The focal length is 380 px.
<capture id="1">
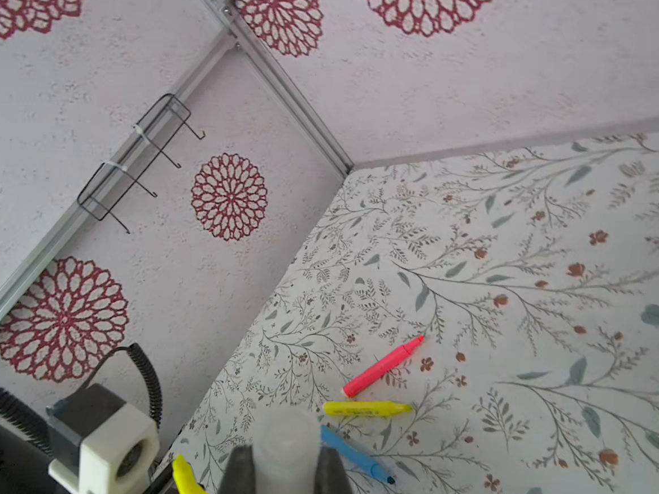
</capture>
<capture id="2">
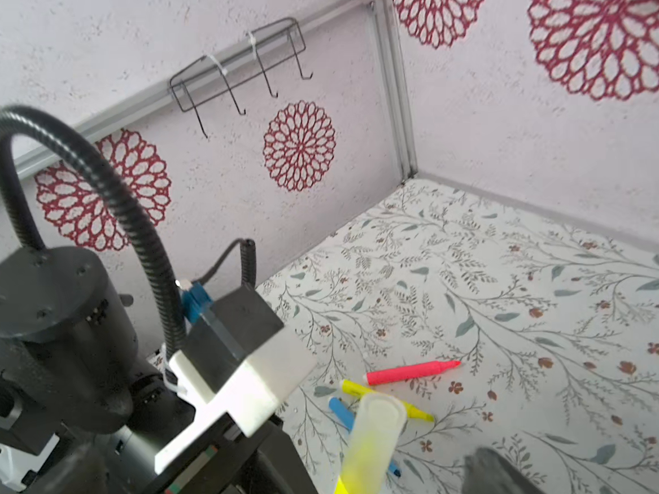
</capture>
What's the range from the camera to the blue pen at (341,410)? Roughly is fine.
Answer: 48 cm
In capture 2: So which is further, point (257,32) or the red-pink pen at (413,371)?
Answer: point (257,32)
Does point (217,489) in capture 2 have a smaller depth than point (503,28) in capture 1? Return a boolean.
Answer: true
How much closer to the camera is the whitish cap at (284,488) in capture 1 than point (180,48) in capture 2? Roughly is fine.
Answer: 51 cm
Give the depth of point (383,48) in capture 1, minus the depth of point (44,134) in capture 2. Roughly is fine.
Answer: 50 cm
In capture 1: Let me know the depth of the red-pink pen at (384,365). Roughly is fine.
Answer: 47 cm
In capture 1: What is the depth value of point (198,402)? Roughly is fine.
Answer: 77 cm
